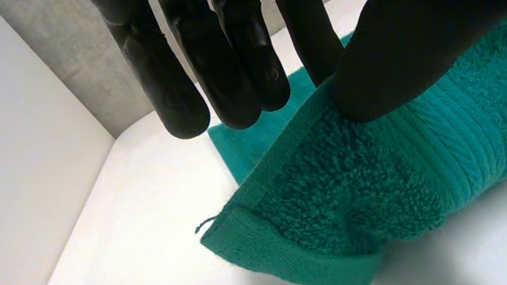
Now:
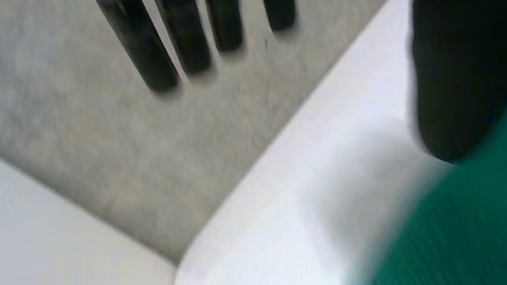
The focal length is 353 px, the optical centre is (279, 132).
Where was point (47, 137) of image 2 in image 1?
[35, 1]
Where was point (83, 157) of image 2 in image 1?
[62, 28]
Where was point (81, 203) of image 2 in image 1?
[48, 65]
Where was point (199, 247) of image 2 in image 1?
[138, 128]
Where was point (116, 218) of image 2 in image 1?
[74, 86]
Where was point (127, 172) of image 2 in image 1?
[95, 53]
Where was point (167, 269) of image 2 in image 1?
[107, 137]
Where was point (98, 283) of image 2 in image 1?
[57, 125]
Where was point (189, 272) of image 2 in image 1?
[126, 142]
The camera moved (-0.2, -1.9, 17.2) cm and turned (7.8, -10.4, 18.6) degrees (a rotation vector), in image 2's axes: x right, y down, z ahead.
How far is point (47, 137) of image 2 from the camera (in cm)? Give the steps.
Match in image 1: (35, 1)
Lens distortion: small
With the camera's turn undone = (35, 1) rotated by (-7.8, 10.4, -18.6) degrees = (106, 126)
Disparity in x = 106 - 47 = 59 px
Pixels from centre = 106 - 279 = -173 px
Depth = (focal length * move right - pixels from centre * move ahead) / disparity = (353 * (-0.2) - (-173) * 17.2) / 59 = (-70.6 - (-2975.6)) / 59 = 2905 / 59 = 49.2 cm
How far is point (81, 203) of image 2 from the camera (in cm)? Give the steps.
Match in image 1: (48, 65)
Lens distortion: small
With the camera's turn undone = (48, 65) rotated by (-7.8, 10.4, -18.6) degrees = (129, 177)
Disparity in x = 129 - 81 = 48 px
Pixels from centre = 129 - 279 = -150 px
Depth = (focal length * move right - pixels from centre * move ahead) / disparity = (353 * (-0.2) - (-150) * 17.2) / 48 = (-70.6 - (-2580)) / 48 = 2509.4 / 48 = 52.3 cm
